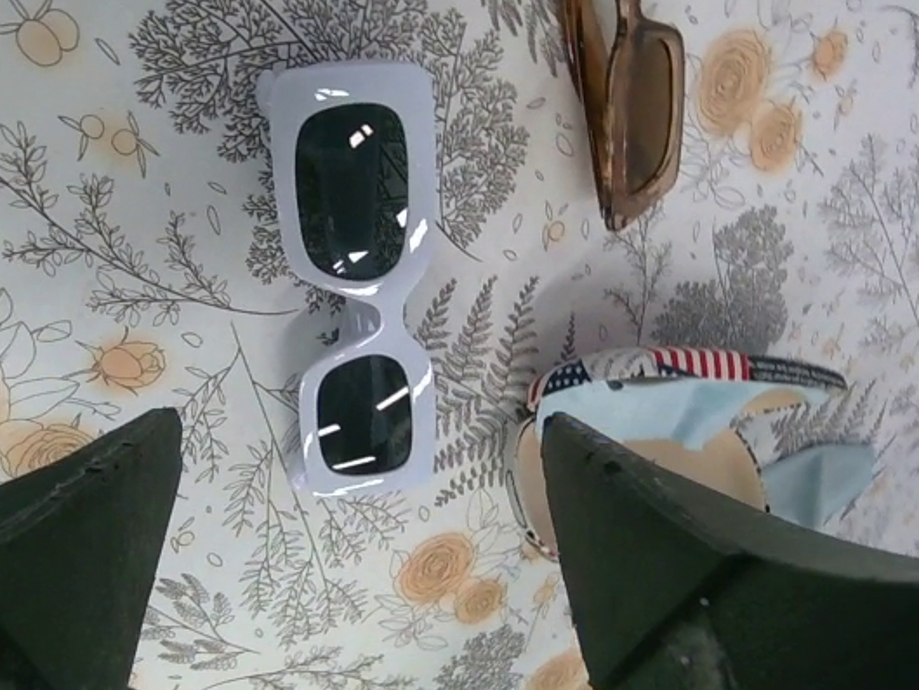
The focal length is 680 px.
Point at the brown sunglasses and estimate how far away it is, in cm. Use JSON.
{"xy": [628, 72], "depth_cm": 20.7}
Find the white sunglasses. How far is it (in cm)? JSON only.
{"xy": [350, 272], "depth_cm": 19.9}
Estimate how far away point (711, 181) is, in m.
0.282
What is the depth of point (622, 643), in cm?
10.1
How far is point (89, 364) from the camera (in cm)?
20.5
